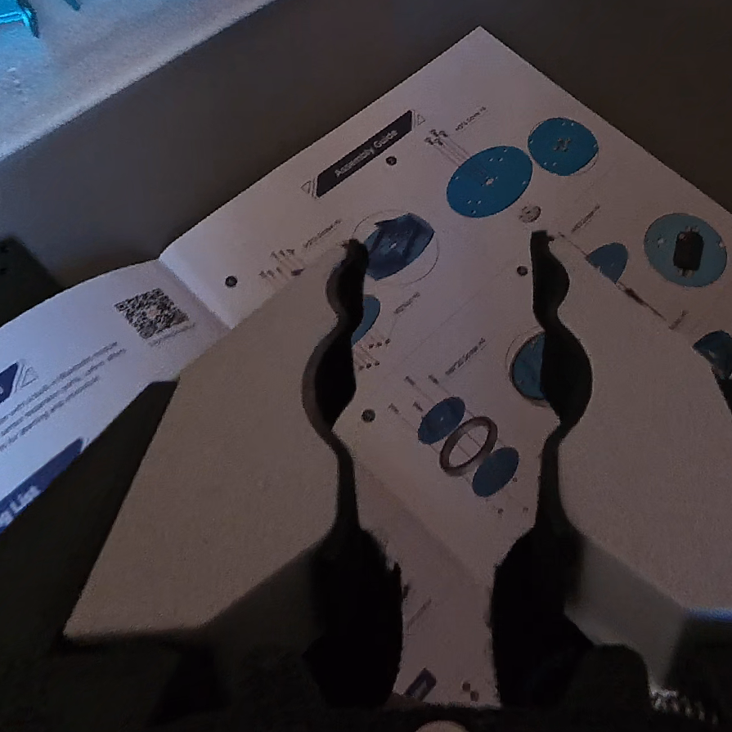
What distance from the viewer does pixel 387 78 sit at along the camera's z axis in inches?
13.02

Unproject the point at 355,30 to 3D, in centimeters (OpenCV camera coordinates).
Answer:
(-0.3, -18.2, 34.2)

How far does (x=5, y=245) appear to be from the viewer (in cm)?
30.3

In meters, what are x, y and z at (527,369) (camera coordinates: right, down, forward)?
(0.071, 0.000, 0.274)

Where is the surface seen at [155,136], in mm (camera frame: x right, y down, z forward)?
(-97, -112, 322)

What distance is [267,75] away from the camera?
1.092 feet

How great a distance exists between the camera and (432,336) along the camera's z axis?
0.918ft

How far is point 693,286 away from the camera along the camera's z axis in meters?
0.28

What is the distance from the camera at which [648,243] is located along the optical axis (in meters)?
0.29

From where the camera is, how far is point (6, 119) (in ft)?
1.06

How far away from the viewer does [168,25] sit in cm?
34.2

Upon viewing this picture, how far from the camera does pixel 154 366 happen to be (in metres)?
0.27
